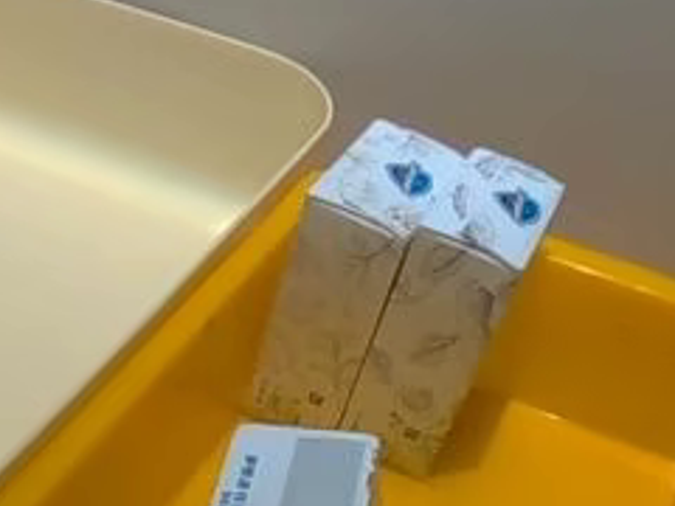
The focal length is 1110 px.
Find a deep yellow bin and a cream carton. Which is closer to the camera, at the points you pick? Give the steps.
Deep yellow bin: at (603, 448), depth ≈ 42.2 cm
Cream carton: at (485, 229), depth ≈ 33.7 cm
Compare the depths: 33.7 < 42.2
Answer: cream carton
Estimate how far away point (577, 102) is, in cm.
42.5
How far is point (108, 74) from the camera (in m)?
0.499
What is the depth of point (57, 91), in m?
0.512
